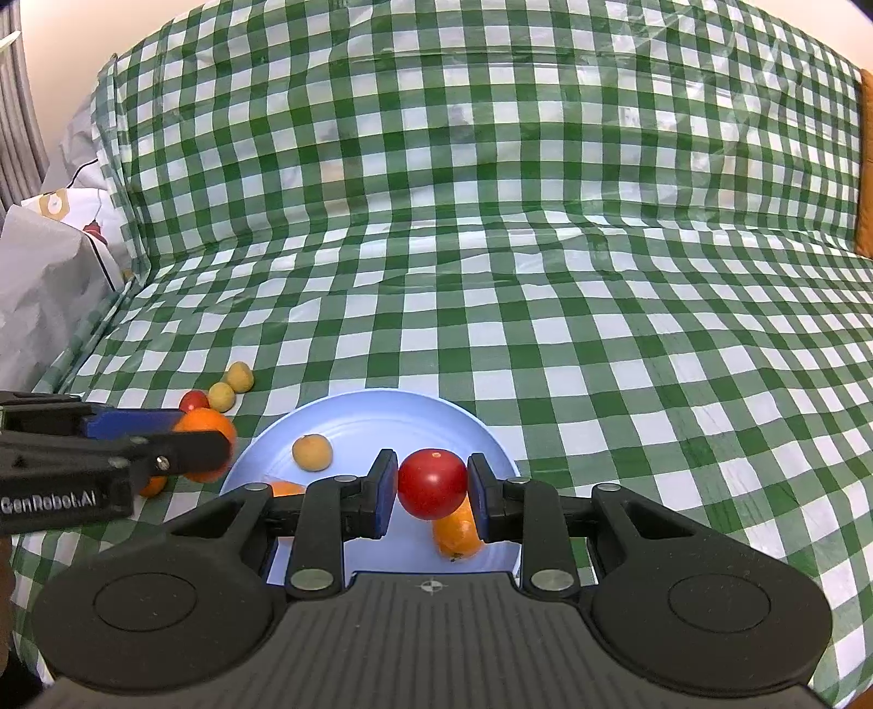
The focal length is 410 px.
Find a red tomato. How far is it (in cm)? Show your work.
Pixel: (431, 478)
Opposite edges: (432, 449), (432, 520)
Apparent size = 520 - 449 = 71 px
Real size ≈ 2.4 cm
Depth = focal length * real size / apparent size = 410 * 2.4 / 71 = 13.9 cm
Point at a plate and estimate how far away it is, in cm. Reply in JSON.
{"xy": [365, 422], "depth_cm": 29.9}
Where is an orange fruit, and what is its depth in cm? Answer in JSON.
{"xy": [201, 419], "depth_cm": 17.1}
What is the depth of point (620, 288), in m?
0.40
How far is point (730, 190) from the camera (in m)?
0.48
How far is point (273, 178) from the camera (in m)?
0.51
